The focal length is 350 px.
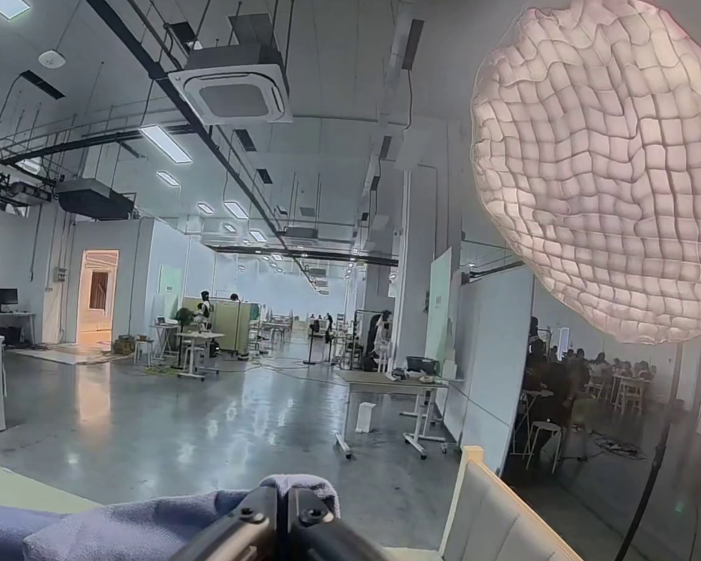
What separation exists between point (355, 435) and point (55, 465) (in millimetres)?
2883

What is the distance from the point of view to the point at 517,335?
2564 mm

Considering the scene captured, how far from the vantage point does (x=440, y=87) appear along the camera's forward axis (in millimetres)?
5292

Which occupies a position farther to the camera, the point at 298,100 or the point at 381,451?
the point at 298,100

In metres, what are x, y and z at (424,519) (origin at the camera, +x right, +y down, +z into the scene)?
(0.545, 1.484, 1.902)

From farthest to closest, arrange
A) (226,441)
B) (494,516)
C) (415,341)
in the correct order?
(415,341), (226,441), (494,516)

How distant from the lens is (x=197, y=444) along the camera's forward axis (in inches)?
105.06

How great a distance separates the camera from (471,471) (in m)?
0.914

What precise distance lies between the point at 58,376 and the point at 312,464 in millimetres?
4110

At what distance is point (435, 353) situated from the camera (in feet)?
12.960

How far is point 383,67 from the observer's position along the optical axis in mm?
4978

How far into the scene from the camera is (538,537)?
542 millimetres

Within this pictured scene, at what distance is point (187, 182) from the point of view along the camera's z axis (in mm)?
6950

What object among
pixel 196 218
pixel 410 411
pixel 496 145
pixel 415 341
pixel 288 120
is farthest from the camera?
pixel 196 218

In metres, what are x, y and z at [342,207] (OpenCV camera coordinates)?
(-0.155, -1.644, 7.932)

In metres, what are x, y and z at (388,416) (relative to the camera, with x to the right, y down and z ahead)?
(0.536, 1.746, 4.405)

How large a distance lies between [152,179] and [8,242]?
342.3 cm

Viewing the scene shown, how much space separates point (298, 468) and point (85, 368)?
4427 mm

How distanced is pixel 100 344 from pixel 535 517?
25.540 feet

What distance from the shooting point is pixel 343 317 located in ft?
23.684

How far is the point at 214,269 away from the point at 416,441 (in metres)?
5.453

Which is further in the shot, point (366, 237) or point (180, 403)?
point (366, 237)

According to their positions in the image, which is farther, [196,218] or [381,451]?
[196,218]
